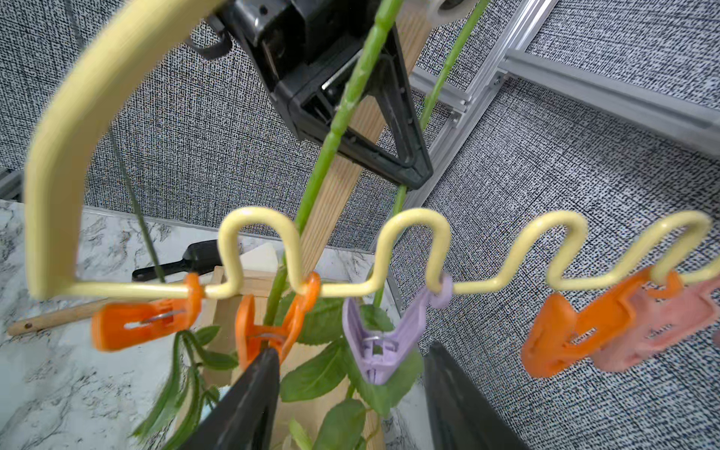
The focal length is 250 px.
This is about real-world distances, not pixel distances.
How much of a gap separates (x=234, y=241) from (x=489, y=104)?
0.548 metres

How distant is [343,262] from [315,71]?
49.9 cm

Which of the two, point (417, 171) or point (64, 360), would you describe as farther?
point (64, 360)

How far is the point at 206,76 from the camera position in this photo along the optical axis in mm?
407

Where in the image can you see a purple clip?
(374, 350)

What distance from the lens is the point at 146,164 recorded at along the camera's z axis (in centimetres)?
46.8

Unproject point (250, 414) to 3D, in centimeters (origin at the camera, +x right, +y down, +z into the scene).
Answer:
(-2.9, 5.3, 7.3)

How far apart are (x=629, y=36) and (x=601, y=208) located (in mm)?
209

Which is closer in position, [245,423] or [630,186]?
[245,423]

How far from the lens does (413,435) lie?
0.395 meters

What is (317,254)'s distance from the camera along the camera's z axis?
362 mm

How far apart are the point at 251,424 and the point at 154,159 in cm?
53.8

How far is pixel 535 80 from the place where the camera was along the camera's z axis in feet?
1.265

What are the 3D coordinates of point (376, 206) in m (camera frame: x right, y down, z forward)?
(0.060, -0.028, 0.602)

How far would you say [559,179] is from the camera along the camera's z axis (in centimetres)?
36.5

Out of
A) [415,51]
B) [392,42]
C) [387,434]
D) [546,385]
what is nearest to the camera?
[392,42]

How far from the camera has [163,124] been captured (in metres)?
0.435

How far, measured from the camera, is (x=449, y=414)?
0.076 metres
